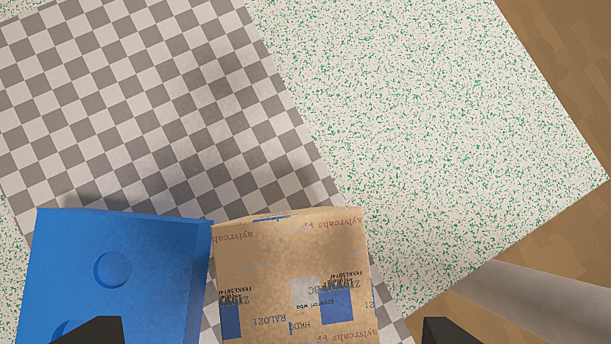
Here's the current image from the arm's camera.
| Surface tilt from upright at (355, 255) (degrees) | 90 |
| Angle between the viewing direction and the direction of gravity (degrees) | 6 |
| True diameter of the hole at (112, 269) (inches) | 1 |
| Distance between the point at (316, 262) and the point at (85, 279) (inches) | 9 |
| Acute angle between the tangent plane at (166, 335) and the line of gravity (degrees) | 90 |
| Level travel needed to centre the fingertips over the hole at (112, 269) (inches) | 5 |
